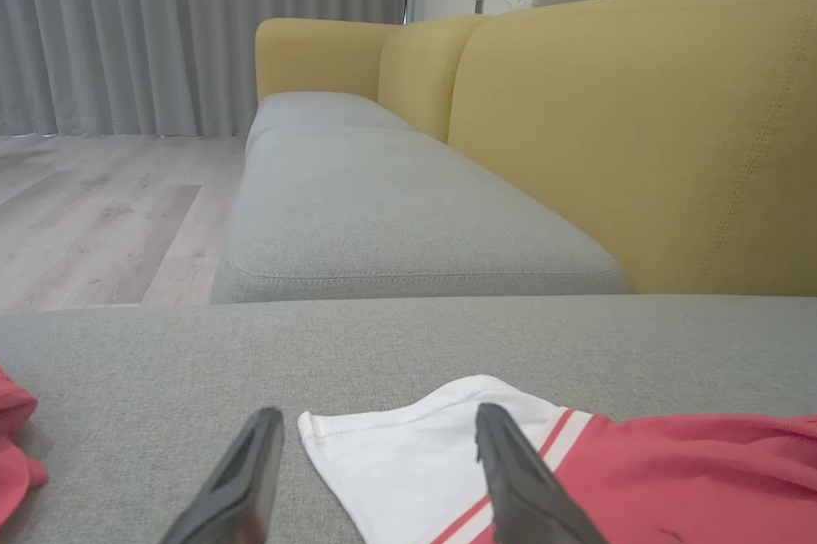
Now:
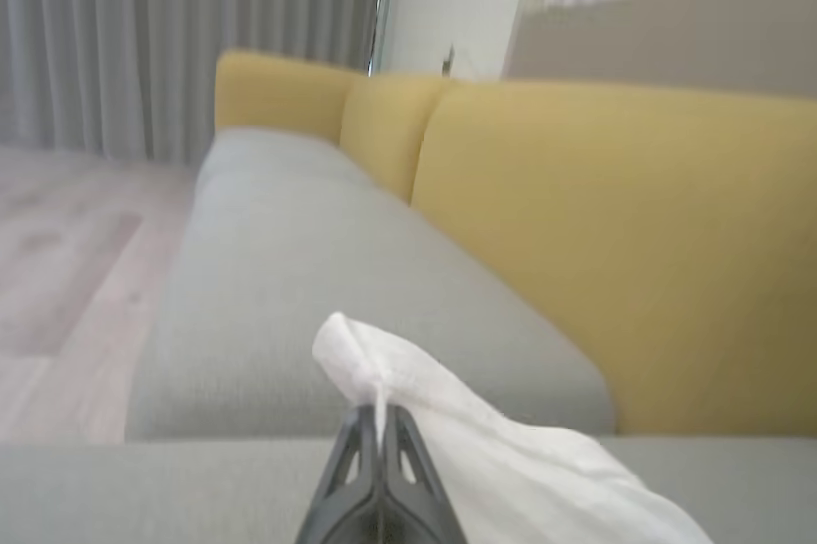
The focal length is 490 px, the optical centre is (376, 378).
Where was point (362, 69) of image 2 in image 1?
[396, 21]
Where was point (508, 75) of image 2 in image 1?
[538, 3]
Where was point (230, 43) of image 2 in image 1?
[266, 16]
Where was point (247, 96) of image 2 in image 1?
[286, 61]
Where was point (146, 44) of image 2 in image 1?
[188, 22]
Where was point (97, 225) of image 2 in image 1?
[160, 196]
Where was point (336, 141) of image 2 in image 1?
[374, 95]
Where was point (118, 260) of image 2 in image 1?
[182, 224]
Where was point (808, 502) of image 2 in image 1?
[772, 320]
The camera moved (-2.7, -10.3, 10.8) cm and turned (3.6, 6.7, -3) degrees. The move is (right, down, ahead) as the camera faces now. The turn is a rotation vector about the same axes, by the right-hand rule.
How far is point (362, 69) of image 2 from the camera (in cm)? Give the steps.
Match in image 1: (396, 21)
Lens distortion: too large to triangulate
Estimated depth ~ 324.1 cm
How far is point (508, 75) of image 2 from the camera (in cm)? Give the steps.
Match in image 1: (538, 3)
Lens distortion: too large to triangulate
Estimated depth ~ 154.6 cm
